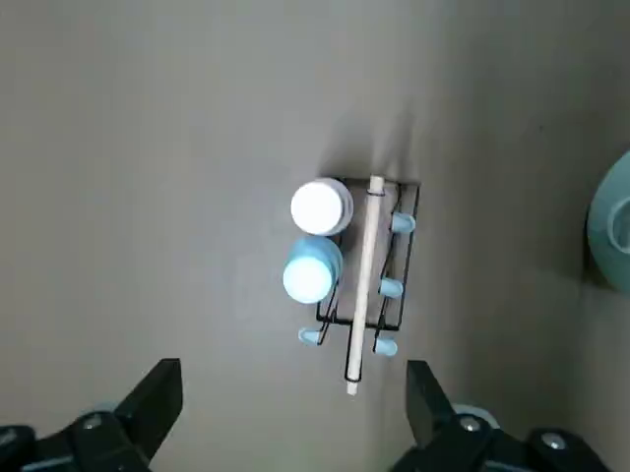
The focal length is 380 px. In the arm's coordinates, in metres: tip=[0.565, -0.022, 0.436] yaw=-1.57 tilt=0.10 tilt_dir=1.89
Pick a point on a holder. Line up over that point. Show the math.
Holder: pixel (366, 279)
Going straight down, the gripper lands at: (342, 229)
Error right in the picture ≈ 0.033 m
Error up in the picture ≈ -0.032 m
Picture right, in the arm's axes = (cos(yaw), sin(yaw)) = (cos(-1.57), sin(-1.57)) = (0.001, -1.000)
Picture up, in the arm's axes = (-sin(yaw), cos(yaw)) = (1.000, 0.001)
Move = error right · picture right + error up · picture up = 0.033 · (0.001, -1.000) + (-0.032) · (1.000, 0.001) = (-0.032, -0.033) m
New position = tip + move = (0.565, -0.022) + (-0.032, -0.033) = (0.533, -0.055) m
Distance to move = √((-0.032)² + (-0.033)²) = 0.046 m
Lined up already (within 0.02 m)? 0.046 ≥ 0.02, so no
